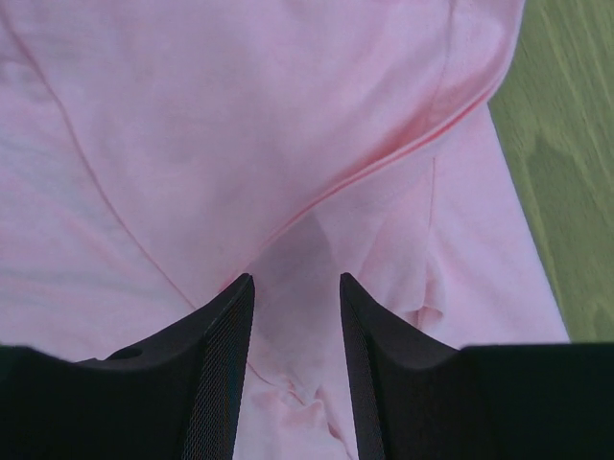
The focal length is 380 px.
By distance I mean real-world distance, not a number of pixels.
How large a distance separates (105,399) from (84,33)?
0.457ft

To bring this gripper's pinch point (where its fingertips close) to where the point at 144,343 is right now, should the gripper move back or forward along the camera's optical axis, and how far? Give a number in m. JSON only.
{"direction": "back", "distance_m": 0.066}

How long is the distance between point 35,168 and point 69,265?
0.138ft

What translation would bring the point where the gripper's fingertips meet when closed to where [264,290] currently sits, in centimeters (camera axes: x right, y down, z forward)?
(-1.5, 0.7, 2.3)

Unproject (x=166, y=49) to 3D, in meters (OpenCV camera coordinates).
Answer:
(-0.053, -0.068, 0.140)

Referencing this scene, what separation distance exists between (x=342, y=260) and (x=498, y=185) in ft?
0.25

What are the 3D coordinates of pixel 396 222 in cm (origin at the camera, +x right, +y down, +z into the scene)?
(3.8, -0.4, 16.6)

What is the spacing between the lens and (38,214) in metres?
0.15

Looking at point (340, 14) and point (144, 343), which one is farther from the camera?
point (340, 14)

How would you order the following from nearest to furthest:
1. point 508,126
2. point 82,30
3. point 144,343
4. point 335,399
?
point 144,343
point 82,30
point 508,126
point 335,399

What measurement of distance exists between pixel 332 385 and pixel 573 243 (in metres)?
0.14

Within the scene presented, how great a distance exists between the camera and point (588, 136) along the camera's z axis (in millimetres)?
173

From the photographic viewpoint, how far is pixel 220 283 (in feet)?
0.56

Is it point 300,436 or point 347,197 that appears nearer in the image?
point 347,197

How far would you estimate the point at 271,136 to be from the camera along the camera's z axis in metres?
0.15

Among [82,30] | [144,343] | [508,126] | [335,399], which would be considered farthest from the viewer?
[335,399]

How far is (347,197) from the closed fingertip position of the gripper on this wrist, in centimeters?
4.3

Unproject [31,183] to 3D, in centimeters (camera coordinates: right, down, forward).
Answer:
(-11.0, -2.0, 14.8)

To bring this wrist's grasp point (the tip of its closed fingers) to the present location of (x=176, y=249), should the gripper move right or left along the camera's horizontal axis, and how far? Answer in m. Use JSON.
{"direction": "left", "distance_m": 0.052}

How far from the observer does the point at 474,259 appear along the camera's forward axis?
0.576ft

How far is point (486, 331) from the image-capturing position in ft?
0.65

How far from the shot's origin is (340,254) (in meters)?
0.17

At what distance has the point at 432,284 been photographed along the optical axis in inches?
6.92

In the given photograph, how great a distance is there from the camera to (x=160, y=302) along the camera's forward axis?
17.1 centimetres

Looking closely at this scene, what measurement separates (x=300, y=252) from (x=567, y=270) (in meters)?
0.14

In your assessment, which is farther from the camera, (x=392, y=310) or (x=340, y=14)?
(x=392, y=310)

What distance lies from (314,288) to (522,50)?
0.14 metres
